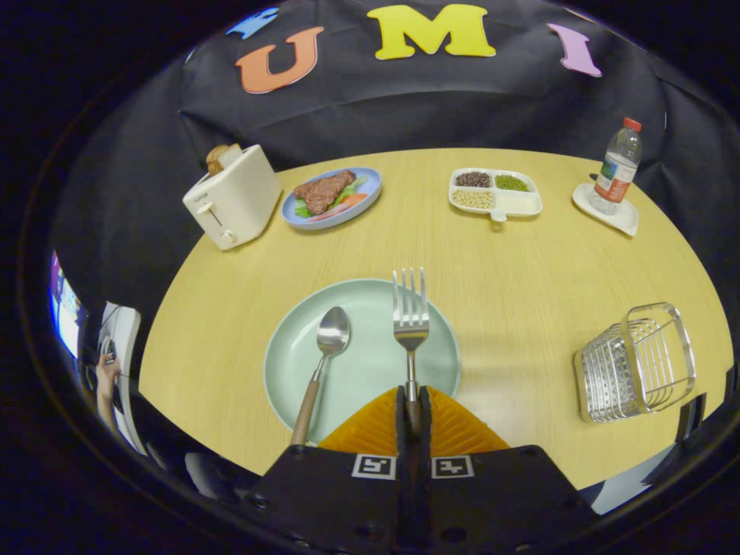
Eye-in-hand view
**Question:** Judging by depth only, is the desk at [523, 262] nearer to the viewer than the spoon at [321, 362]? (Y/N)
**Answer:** N

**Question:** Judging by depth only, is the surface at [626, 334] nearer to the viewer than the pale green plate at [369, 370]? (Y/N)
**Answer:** Y

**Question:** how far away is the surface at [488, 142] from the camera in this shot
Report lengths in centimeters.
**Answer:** 62.7 centimeters

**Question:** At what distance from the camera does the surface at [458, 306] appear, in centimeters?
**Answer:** 26.1 centimeters

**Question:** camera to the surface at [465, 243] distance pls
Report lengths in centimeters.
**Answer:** 32.3 centimeters

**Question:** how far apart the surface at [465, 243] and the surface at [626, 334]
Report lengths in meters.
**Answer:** 0.252 meters

